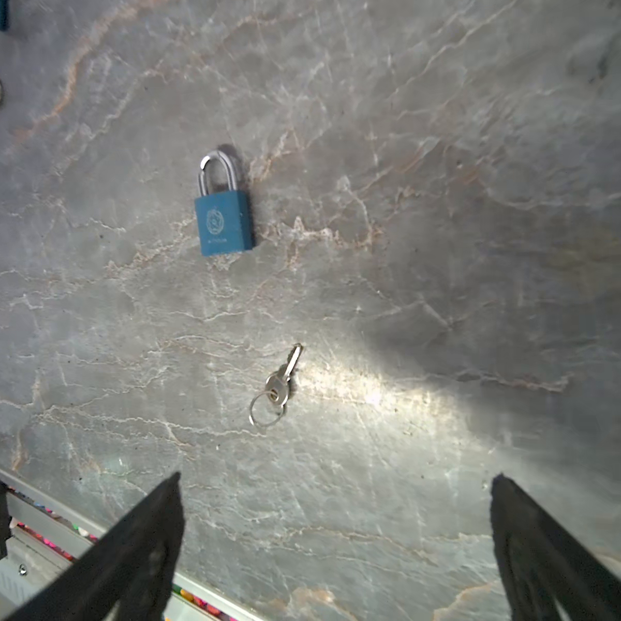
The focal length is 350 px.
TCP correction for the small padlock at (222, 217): left: 47mm, up: 50mm
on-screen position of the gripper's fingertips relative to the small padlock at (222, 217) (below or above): below
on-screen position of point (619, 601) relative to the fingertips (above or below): below
